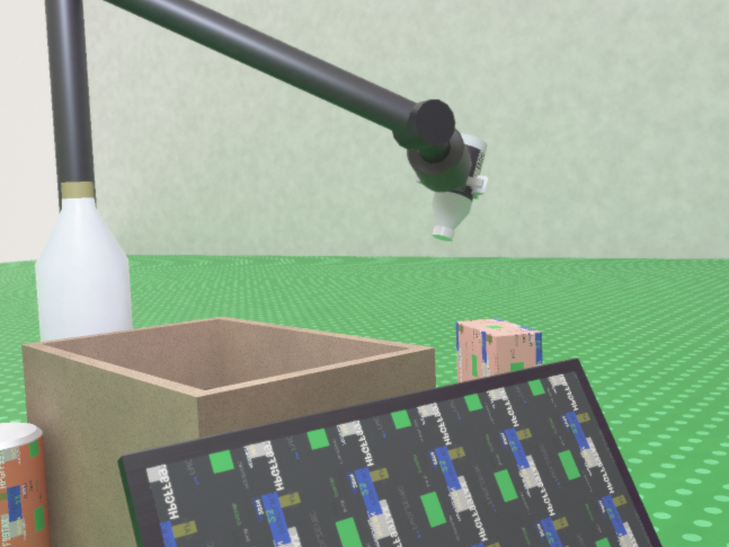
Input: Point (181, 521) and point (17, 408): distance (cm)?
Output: It comes to 94.9 cm.
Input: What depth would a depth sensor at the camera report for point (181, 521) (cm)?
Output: Somewhere near 35.8 cm.
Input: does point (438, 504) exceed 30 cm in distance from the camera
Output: yes
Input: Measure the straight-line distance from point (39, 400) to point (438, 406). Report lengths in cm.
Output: 38.4 cm
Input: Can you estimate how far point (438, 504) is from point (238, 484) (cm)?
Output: Approximately 11.2 cm.
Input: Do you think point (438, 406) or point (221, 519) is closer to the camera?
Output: Point (221, 519) sits closer.
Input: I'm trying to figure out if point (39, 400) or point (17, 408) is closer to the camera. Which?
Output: Point (39, 400) is the nearer one.
